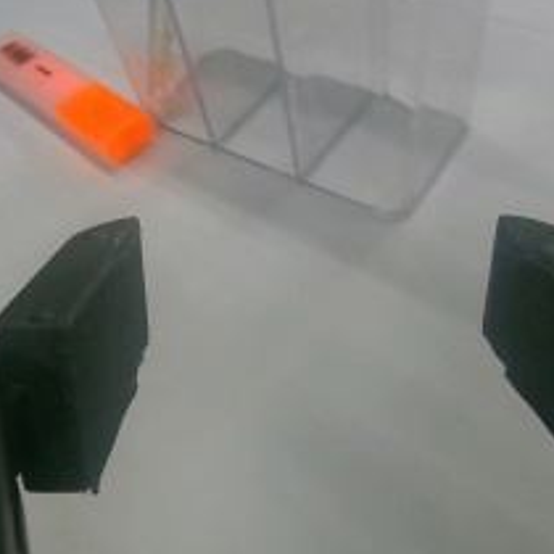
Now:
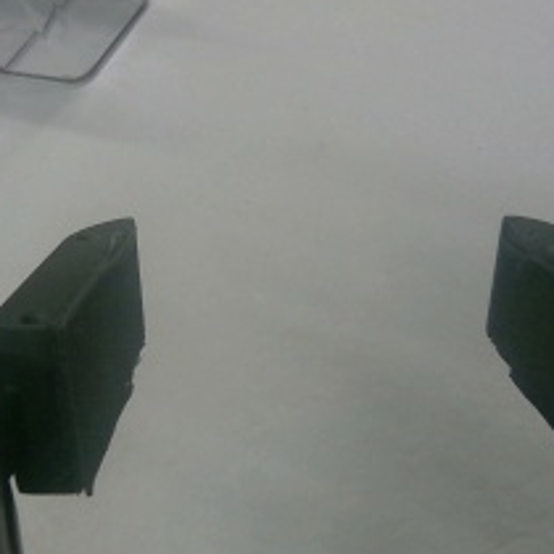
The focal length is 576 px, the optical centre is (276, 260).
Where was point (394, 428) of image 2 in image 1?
out of view
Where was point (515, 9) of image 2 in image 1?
out of view
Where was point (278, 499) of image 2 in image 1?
out of view
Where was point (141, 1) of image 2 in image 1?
[460, 124]
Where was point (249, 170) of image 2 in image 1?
out of view
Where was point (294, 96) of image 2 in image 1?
out of view
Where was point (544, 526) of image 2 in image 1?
out of view
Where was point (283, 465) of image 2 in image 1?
out of view
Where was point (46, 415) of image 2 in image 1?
on the gripper
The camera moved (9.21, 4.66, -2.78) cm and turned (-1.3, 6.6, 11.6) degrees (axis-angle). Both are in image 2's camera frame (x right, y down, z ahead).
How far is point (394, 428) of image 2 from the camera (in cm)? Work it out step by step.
In image 1: out of view, so can't triangulate
Depth ~ 13.6 cm
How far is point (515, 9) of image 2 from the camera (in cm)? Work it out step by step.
In image 1: out of view, so can't triangulate
Depth ~ 21.5 cm
